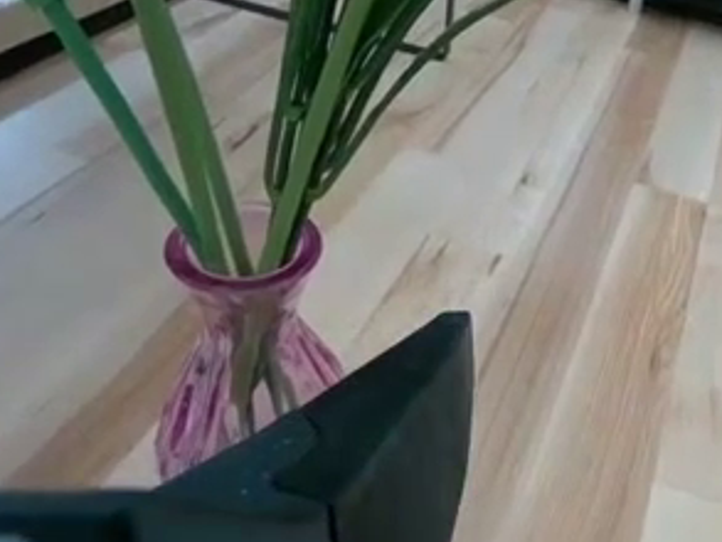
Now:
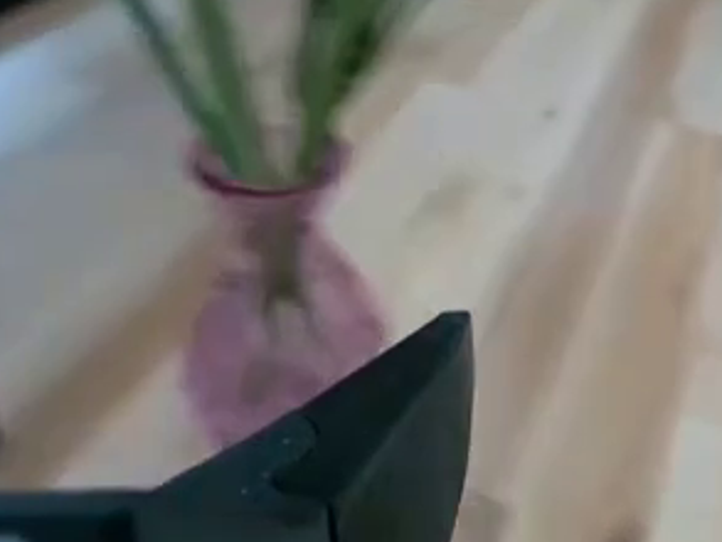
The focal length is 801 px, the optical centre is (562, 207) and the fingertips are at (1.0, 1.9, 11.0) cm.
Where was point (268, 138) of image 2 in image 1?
[244, 226]
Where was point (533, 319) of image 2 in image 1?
[508, 389]
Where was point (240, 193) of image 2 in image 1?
[216, 284]
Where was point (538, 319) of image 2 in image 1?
[513, 389]
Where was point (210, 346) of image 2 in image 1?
[183, 429]
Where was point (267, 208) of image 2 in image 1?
[244, 297]
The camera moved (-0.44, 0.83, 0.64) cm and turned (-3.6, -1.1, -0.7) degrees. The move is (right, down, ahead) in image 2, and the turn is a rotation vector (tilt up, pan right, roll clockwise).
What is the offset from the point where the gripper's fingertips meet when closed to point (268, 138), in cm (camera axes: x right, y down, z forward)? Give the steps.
Match in image 1: (244, 226)
Lens distortion: small
With the camera's turn undone = (244, 226) rotated by (3.6, 1.1, 0.7) degrees = (262, 172)
Shift in y = 172 - 138 = 34 px
Pixels from centre = 172 - 207 = -35 px
Depth = (focal length · move down - pixels from centre · move ahead) / shift = (801 · 0.83 - (-35) · 0.64) / 34 = (664.83 - (-22.4)) / 34 = 687.23 / 34 = 20.2 cm
Right of the camera = (x - centre x) · depth / focal length = (268 - 562) · 20.2 / 801 = -7.4 cm
Down from the camera = (y - centre y) · depth / focal length = (138 - 207) · 20.2 / 801 = -1.7 cm
Offset = (right, down, depth) - fingertips = (-7.4, -1.7, 20.2) - (1.0, 1.9, 11.0) = (-8.4, -3.6, 9.2) cm
Between the fingers? no
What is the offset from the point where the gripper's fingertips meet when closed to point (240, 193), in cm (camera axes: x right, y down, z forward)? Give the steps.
Match in image 1: (216, 284)
Lens distortion: small
With the camera's turn undone = (216, 284) rotated by (3.6, 1.1, 0.7) degrees = (235, 229)
Shift in y = 229 - 193 = 36 px
Pixels from centre = 229 - 207 = 22 px
Depth = (focal length · move down - pixels from centre · move ahead) / shift = (801 · 0.83 - 22 · 0.64) / 36 = (664.83 - 14.08) / 36 = 650.75 / 36 = 18.1 cm
Right of the camera = (x - centre x) · depth / focal length = (240 - 562) · 18.1 / 801 = -7.3 cm
Down from the camera = (y - centre y) · depth / focal length = (193 - 207) · 18.1 / 801 = -0.3 cm
Offset = (right, down, depth) - fingertips = (-7.3, -0.3, 18.1) - (1.0, 1.9, 11.0) = (-8.3, -2.2, 7.1) cm
Between the fingers? no
